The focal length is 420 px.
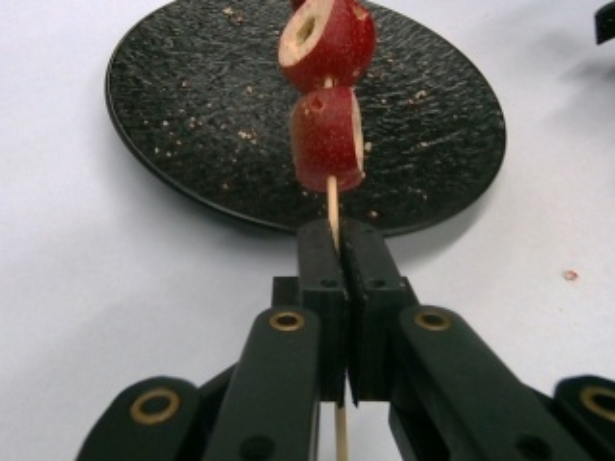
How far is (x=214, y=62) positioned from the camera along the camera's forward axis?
23.6 cm

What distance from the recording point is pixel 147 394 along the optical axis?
56mm

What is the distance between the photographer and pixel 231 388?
54 millimetres

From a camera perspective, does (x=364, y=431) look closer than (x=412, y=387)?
No

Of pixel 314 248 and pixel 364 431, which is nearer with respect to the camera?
pixel 314 248

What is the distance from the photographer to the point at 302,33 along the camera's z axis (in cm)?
11.6

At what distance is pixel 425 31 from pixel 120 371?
0.869ft

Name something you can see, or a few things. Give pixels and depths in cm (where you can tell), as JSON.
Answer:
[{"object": "wooden skewer", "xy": [331, 198]}, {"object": "black plate", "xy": [195, 106], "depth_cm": 21.1}]

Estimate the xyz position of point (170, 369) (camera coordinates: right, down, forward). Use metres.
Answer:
(-0.049, 0.049, 0.145)

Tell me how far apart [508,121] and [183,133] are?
20.1cm

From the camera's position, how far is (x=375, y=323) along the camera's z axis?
0.074 metres

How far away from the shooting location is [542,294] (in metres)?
0.191

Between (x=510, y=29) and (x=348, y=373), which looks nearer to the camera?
(x=348, y=373)

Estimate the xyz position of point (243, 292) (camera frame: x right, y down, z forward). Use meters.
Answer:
(-0.026, 0.025, 0.167)

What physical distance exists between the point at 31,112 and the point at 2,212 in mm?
66

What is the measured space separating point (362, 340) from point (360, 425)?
0.083 m

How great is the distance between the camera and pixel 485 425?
47 mm

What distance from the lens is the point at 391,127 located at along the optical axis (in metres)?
0.229
